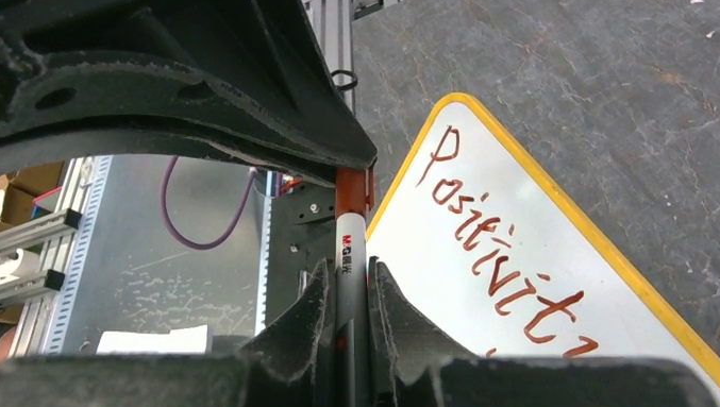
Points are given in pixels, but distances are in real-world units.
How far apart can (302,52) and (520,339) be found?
18.8 cm

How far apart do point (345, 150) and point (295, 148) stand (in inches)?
0.78

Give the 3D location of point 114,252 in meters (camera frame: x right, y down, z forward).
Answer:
(-0.370, 0.074, 0.687)

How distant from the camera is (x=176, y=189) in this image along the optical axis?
2.269ft

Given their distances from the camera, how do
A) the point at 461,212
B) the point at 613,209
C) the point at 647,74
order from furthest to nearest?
the point at 647,74 > the point at 613,209 > the point at 461,212

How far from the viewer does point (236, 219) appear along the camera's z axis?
604mm

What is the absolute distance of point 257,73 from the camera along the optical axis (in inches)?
5.51

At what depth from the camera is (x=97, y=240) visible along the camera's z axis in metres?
0.72

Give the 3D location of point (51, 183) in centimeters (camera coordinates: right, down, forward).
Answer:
(-159.6, -10.4, 236.8)

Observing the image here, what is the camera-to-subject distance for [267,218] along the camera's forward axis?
1.912ft

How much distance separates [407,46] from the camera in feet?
2.02

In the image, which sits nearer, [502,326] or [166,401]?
[166,401]

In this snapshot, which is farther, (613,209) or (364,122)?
(364,122)

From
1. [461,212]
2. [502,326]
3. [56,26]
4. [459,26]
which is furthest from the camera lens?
[459,26]

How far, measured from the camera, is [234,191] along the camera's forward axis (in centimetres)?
63.3

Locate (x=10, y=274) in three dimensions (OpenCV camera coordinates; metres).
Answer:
(-0.591, 0.120, 0.766)

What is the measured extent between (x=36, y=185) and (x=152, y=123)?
2.69 metres

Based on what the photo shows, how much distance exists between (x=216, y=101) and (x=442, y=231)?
206 mm

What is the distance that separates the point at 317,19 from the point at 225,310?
463 mm

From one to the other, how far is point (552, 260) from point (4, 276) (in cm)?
89.3

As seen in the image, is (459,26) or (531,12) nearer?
(531,12)

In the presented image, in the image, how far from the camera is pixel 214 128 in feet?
0.43

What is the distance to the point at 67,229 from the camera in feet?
2.46
